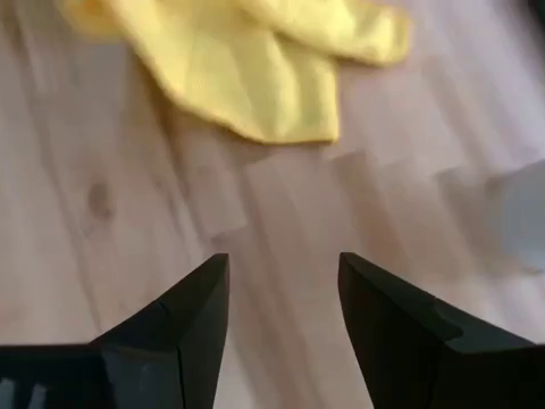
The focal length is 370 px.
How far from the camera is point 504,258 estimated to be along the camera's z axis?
34.3cm

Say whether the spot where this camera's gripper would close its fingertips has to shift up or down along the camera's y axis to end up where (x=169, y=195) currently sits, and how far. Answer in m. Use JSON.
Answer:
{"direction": "up", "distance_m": 0.026}

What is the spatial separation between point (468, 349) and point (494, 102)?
39.9 centimetres

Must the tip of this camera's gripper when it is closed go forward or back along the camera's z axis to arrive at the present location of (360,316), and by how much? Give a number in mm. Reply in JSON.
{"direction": "back", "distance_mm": 19}

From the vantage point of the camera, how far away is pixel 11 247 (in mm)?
273

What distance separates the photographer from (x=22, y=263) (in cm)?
27.2

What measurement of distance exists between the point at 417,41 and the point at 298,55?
0.425 ft

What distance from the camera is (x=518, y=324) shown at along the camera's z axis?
330mm

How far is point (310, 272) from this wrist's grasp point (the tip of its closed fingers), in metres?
0.205

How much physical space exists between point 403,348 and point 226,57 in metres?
0.326

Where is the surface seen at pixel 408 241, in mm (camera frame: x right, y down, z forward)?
(119, 33, 331)

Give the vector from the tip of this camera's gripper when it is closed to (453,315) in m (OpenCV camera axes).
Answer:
(0.029, 0.002, -0.040)

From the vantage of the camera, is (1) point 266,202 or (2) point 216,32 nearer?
(1) point 266,202

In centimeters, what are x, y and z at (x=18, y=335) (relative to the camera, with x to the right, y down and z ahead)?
(-18.8, 9.7, 26.0)

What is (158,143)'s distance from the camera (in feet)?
1.027

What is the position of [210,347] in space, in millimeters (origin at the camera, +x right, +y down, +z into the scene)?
(-13, 31, 78)

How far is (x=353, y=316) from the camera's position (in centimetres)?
9.5

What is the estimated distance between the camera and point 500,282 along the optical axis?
337 mm

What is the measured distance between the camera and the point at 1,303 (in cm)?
26.3

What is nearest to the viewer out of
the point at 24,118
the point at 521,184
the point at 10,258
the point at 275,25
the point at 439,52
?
the point at 10,258

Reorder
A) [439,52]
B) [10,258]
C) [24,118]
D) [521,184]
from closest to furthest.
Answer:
[10,258], [24,118], [521,184], [439,52]

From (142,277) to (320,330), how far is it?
149mm

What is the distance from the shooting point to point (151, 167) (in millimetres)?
307

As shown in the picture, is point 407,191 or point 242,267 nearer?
point 242,267

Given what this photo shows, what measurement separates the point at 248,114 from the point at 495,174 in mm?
244

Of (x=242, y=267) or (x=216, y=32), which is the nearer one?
(x=242, y=267)

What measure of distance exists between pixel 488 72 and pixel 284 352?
1.140 feet
